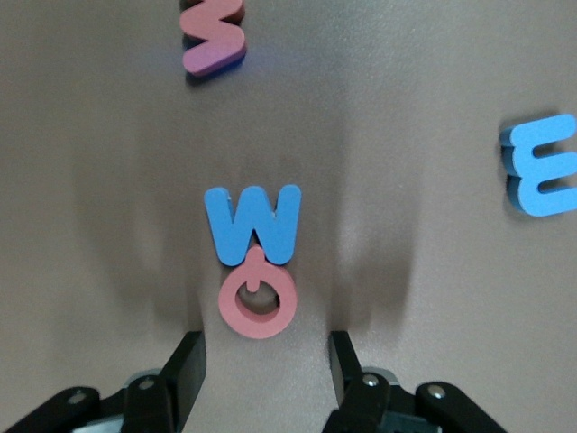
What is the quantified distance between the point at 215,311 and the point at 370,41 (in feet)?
0.421

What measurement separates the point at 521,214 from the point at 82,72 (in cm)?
18.8

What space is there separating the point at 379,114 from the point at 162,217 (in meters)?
0.099

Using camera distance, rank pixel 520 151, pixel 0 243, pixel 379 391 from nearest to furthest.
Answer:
pixel 379 391 < pixel 520 151 < pixel 0 243

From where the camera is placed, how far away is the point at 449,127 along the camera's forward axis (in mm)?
138

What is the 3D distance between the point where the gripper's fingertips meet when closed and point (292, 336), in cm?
1.8

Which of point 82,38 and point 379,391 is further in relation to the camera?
point 82,38

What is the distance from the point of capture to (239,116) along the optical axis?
0.140 meters

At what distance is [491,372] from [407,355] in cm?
3.8

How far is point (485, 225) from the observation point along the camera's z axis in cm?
14.3

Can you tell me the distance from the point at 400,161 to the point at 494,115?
4.0cm

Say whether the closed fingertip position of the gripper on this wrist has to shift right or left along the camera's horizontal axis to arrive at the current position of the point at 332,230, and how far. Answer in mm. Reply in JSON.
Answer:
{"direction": "right", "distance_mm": 28}

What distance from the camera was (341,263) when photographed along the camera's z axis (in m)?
0.147

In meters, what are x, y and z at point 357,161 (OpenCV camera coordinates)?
(0.027, -0.023, 0.141)

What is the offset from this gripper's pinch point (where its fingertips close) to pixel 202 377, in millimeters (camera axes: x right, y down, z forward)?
(-28, 11, -10)

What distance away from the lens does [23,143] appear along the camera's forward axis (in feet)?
0.478

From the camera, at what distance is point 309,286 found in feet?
0.490

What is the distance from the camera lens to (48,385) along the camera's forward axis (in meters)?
0.161

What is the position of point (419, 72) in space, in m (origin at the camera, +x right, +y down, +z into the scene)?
(0.050, -0.057, 0.135)

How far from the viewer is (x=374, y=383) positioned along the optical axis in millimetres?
110

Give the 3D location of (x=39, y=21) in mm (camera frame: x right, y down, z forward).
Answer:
(-100, -79, 138)

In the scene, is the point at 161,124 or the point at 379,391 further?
the point at 161,124

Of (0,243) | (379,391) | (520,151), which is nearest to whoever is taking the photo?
(379,391)

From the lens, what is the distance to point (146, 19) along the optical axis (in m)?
0.137

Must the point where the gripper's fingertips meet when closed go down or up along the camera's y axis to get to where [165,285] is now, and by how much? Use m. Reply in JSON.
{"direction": "up", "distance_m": 0.030}

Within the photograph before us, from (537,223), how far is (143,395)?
160mm

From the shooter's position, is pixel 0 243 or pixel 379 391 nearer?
pixel 379 391
